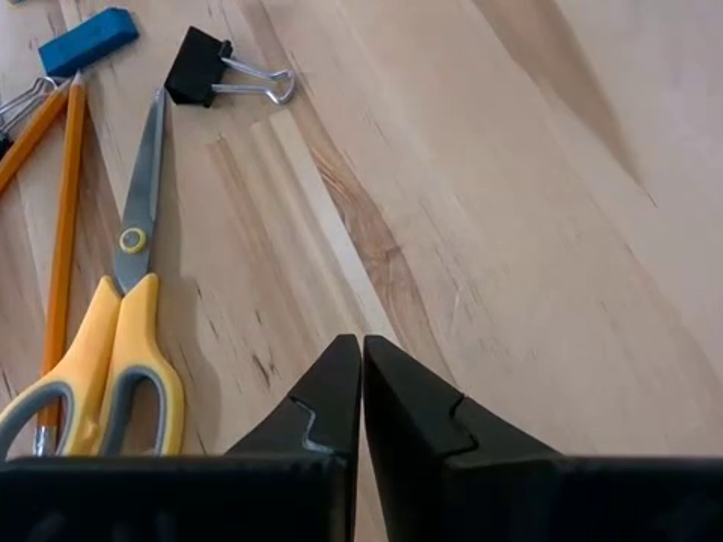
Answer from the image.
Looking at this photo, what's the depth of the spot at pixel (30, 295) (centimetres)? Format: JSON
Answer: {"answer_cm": 19.7}
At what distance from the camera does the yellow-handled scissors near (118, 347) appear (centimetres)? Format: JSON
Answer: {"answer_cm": 17.6}
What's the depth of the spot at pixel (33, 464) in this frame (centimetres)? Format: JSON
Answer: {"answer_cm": 3.3}
